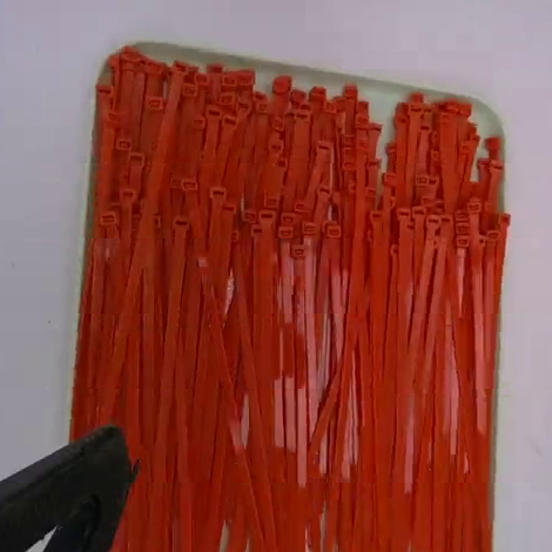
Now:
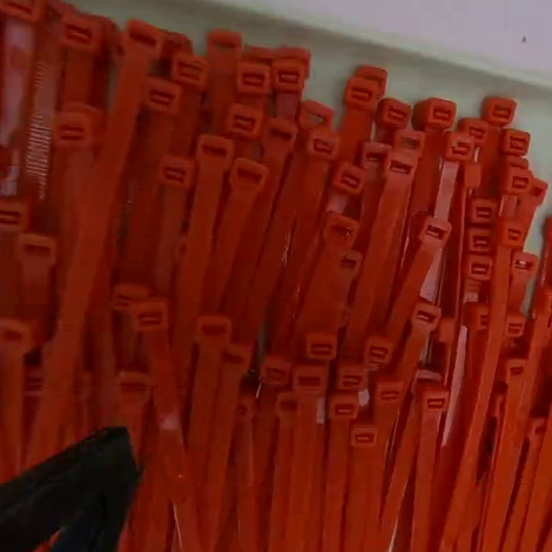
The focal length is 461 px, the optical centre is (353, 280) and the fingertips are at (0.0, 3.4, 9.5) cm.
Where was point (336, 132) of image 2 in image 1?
[270, 104]
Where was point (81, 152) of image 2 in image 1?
[156, 113]
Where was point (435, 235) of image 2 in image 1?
[324, 150]
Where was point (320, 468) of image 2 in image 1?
[276, 264]
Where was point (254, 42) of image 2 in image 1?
[229, 67]
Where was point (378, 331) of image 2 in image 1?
[300, 198]
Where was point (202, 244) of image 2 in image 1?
[211, 154]
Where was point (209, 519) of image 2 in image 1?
[221, 288]
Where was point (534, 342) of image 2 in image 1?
[386, 204]
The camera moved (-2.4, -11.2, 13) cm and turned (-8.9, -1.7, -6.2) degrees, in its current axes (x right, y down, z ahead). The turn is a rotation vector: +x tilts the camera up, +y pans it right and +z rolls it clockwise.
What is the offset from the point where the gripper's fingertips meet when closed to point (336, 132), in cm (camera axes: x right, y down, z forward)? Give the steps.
Same point in image 1: (270, 104)
Lens distortion: small
With the camera's turn undone = (270, 104) rotated by (8.9, 1.7, 6.2) degrees = (303, 9)
Disparity in y = 9 - 132 = -123 px
Pixels from centre = 9 - 280 = -271 px
Depth = (focal length * move down - pixels from centre * move ahead) / disparity = (461 * (-11.2) - (-271) * 13) / (-123) = (-5163.2 - (-3523)) / (-123) = -1640.2 / (-123) = 13.3 cm
Right of the camera = (x - centre x) * depth / focal length = (336 - 353) * 13.3 / 461 = -0.5 cm
Down from the camera = (y - centre y) * depth / focal length = (132 - 280) * 13.3 / 461 = -4.3 cm
Offset = (right, down, depth) - fingertips = (-0.5, -4.3, 13.3) - (0.0, 3.4, 9.5) = (-0.5, -7.7, 3.8) cm
Would closing now pinch that exact spot? no
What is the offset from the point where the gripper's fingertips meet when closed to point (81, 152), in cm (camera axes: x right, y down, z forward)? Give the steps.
Same point in image 1: (156, 113)
Lens distortion: small
With the camera's turn undone = (156, 113) rotated by (8.9, 1.7, 6.2) degrees = (182, 8)
Disparity in y = 8 - 152 = -144 px
Pixels from centre = 8 - 280 = -272 px
Depth = (focal length * move down - pixels from centre * move ahead) / disparity = (461 * (-11.2) - (-272) * 13) / (-144) = (-5163.2 - (-3536)) / (-144) = -1627.2 / (-144) = 11.3 cm
Right of the camera = (x - centre x) * depth / focal length = (81 - 353) * 11.3 / 461 = -6.7 cm
Down from the camera = (y - centre y) * depth / focal length = (152 - 280) * 11.3 / 461 = -3.1 cm
Offset = (right, down, depth) - fingertips = (-6.7, -3.1, 11.3) - (0.0, 3.4, 9.5) = (-6.7, -6.5, 1.8) cm
Would closing now pinch that exact spot? no
